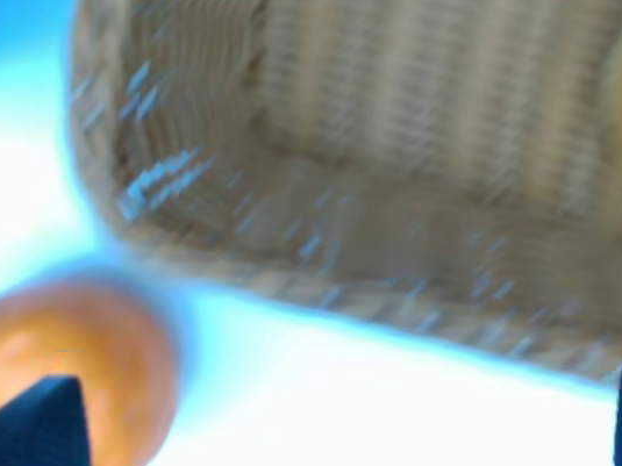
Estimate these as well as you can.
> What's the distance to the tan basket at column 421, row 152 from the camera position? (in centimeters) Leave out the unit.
22.4
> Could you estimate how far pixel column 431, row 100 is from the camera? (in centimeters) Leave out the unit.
22.1
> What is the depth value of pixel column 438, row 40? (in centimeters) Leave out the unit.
21.8
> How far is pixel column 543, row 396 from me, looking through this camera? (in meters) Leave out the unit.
0.246
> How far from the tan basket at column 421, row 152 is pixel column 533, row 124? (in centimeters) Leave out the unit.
3.6
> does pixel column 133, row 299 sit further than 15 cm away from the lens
Yes
